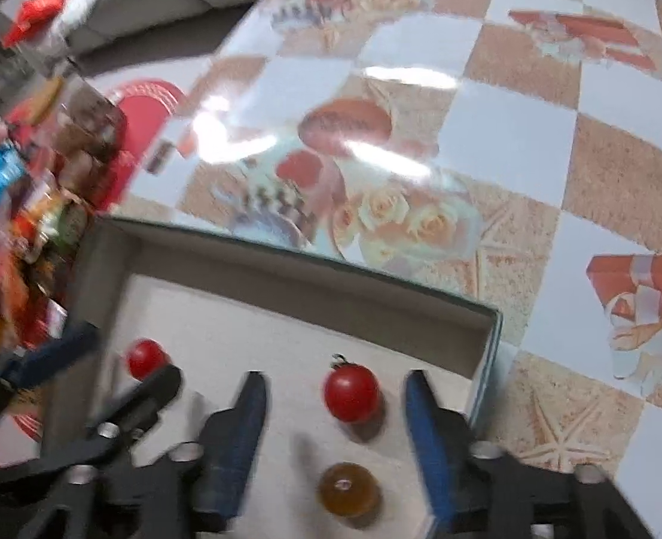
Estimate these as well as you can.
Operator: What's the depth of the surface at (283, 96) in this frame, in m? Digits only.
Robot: 0.207
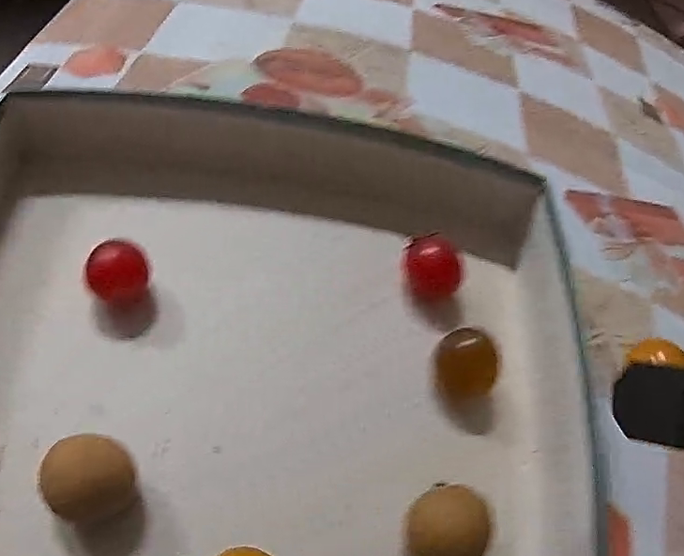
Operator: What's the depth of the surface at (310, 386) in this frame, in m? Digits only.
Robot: 0.177
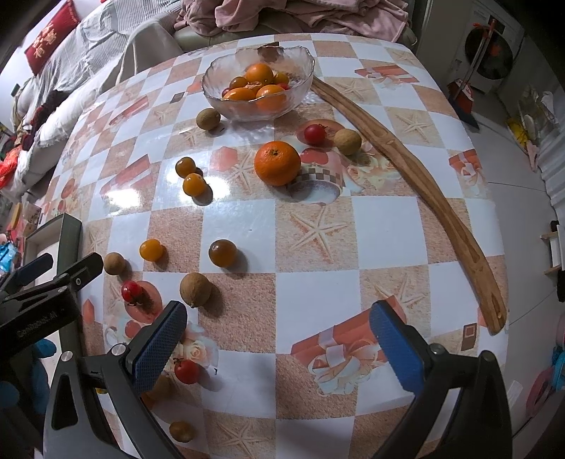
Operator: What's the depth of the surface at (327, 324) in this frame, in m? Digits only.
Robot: 0.153
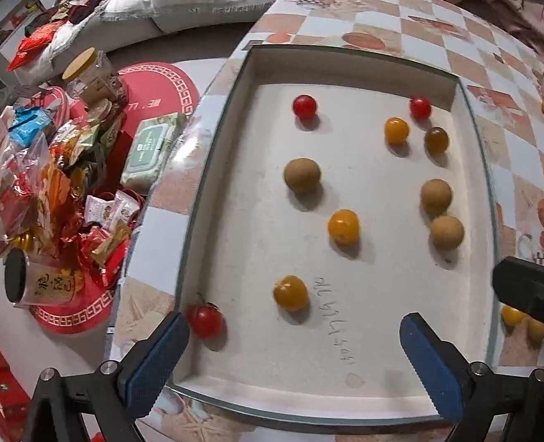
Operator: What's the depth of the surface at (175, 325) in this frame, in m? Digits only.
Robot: 0.095
